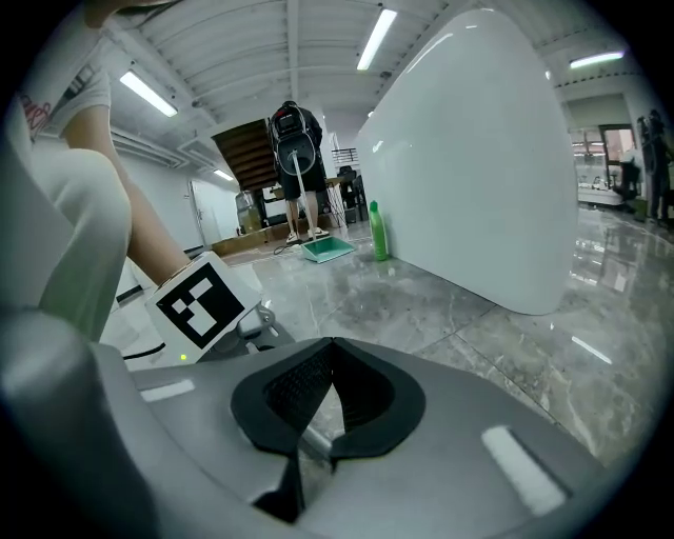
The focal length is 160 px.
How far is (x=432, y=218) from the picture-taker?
376 mm

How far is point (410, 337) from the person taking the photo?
0.25m

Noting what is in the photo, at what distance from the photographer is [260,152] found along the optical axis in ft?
10.79

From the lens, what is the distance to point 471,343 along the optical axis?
7.63 inches

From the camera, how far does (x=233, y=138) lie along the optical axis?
264.7cm

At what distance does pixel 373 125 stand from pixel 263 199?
12.519ft

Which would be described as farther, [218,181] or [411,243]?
[218,181]

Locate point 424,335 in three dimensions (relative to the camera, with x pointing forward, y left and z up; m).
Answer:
(0.243, -0.150, -0.117)

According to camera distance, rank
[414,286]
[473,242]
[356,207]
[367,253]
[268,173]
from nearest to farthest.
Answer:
1. [473,242]
2. [414,286]
3. [367,253]
4. [356,207]
5. [268,173]

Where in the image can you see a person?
[309,198]

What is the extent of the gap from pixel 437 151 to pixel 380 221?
32.3 cm

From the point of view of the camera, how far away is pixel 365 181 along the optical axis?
66.4cm

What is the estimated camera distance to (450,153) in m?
0.26

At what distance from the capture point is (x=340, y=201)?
2.84 meters

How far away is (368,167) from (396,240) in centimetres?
33.8

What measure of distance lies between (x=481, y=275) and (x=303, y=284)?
1.735ft

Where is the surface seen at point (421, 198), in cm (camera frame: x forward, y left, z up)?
(39.2, -23.2, 19.2)

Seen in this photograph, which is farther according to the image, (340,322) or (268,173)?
(268,173)
